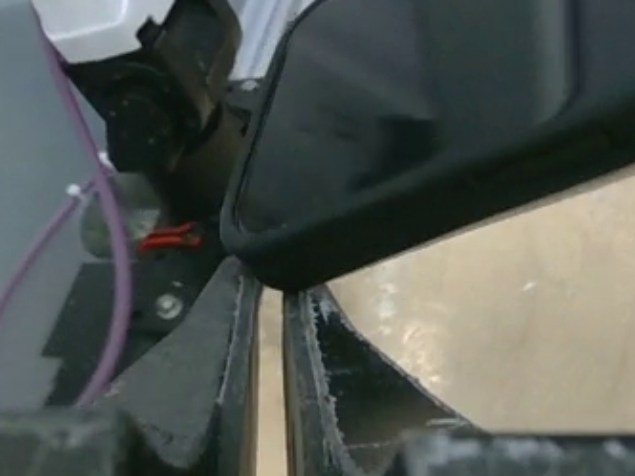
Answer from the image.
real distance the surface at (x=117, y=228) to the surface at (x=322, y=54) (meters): 0.370
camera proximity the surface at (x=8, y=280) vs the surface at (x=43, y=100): surface at (x=8, y=280)
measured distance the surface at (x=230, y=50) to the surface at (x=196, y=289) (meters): 0.134
